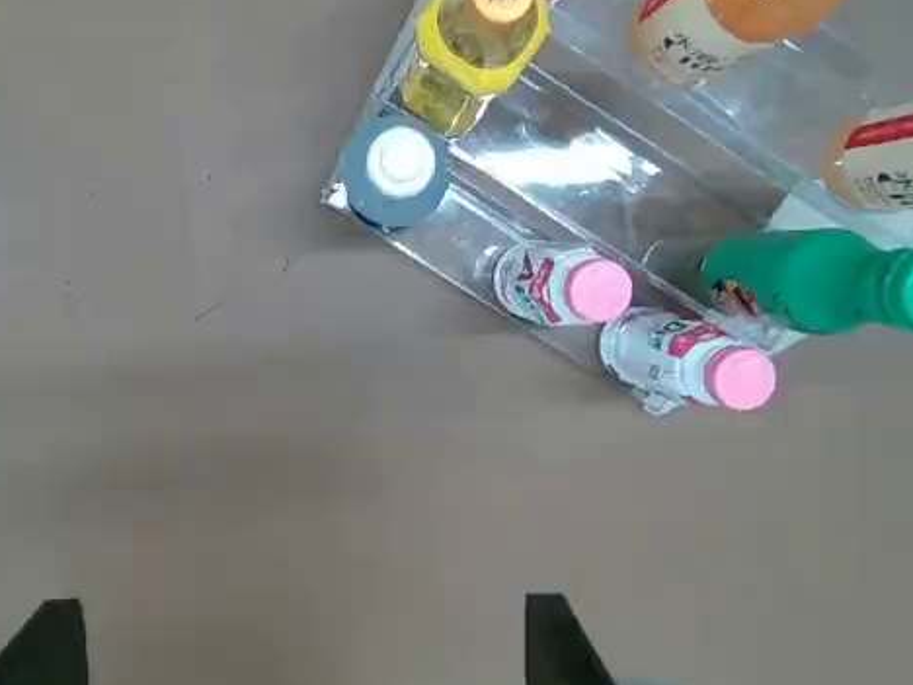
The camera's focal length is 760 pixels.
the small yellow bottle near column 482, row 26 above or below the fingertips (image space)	above
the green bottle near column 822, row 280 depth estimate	434 millimetres
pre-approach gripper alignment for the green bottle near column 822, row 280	278 millimetres to the right and 55 millimetres up
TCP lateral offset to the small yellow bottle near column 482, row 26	68 millimetres to the right
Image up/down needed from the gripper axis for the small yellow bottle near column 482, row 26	up
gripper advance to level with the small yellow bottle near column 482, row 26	217 millimetres
